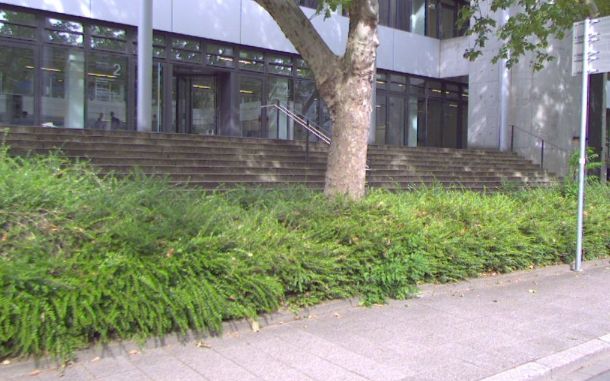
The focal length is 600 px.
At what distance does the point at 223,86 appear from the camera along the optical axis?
20.5m

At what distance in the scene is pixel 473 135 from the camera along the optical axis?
2521cm

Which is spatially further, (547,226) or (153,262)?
(547,226)

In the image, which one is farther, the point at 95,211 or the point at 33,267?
the point at 95,211

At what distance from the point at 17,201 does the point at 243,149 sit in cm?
1035

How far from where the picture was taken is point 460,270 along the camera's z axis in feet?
22.8

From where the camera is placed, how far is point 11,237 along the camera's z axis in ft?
14.1

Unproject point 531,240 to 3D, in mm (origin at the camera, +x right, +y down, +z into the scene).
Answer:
(3081, 654, 8039)

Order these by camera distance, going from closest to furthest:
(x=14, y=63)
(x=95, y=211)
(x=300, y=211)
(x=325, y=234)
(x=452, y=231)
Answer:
(x=95, y=211), (x=325, y=234), (x=300, y=211), (x=452, y=231), (x=14, y=63)

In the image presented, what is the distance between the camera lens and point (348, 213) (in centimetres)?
664

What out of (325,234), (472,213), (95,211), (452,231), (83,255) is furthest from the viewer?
(472,213)

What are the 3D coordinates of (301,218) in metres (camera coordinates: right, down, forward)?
(-0.04, 0.30, 6.54)

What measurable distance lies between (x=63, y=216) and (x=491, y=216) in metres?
5.62

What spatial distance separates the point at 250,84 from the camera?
113 feet

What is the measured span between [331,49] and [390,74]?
2181 cm

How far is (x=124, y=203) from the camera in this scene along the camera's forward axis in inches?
191

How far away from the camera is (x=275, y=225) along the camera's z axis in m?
5.80

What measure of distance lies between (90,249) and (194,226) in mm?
902

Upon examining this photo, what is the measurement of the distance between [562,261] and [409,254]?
3577mm

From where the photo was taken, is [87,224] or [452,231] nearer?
[87,224]

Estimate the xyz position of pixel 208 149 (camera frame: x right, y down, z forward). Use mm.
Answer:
(-2242, -912, 13937)

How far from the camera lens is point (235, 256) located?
16.8 ft

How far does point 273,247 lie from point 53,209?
6.35 feet
